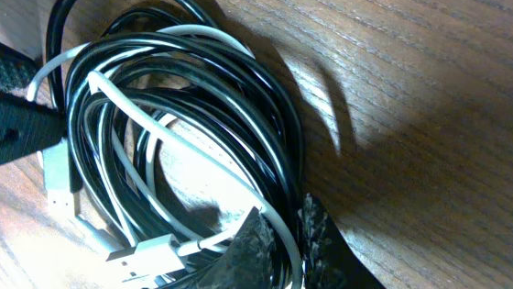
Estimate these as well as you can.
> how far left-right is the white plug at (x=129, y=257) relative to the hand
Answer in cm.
left: 5.4 cm
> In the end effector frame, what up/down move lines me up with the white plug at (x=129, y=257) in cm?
down: 1.6 cm
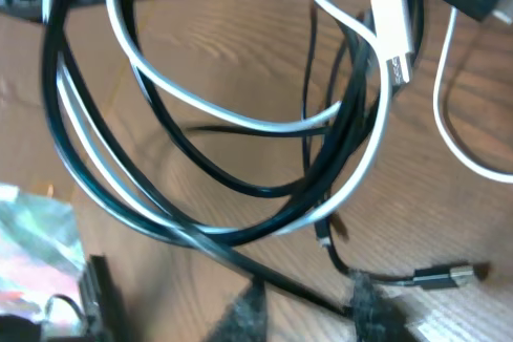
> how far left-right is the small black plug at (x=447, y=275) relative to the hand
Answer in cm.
right: 8.3 cm
